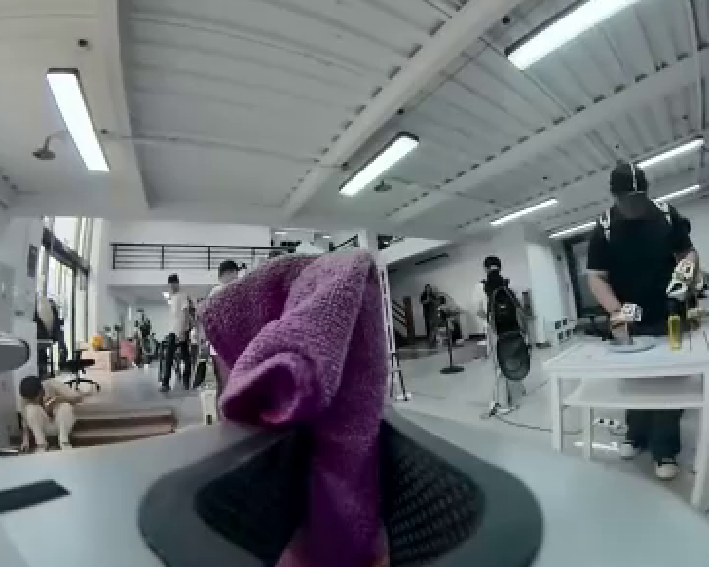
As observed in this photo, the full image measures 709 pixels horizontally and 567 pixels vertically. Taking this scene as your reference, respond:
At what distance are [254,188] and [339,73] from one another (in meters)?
2.171

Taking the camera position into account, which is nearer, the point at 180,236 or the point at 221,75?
the point at 221,75

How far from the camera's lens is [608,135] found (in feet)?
9.121

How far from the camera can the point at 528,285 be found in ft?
17.294

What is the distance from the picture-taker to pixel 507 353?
273.9 centimetres

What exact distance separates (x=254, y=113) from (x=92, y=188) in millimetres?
2546

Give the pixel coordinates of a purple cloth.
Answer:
[308,375]

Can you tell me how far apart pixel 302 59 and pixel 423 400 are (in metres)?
3.850

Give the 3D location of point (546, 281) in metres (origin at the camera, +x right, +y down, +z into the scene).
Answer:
(4.139, 0.001, 5.695)

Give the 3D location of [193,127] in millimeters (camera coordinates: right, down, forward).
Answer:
(-1509, -1443, 2321)

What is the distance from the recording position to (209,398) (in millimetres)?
3130

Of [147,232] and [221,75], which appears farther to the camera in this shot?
[147,232]

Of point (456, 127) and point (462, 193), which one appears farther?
point (462, 193)

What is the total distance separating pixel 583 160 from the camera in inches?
136.20

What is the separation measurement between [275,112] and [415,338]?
5242mm

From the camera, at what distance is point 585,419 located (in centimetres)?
152.1

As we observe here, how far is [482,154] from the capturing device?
10.951 feet

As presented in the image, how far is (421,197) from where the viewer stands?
15.139 ft
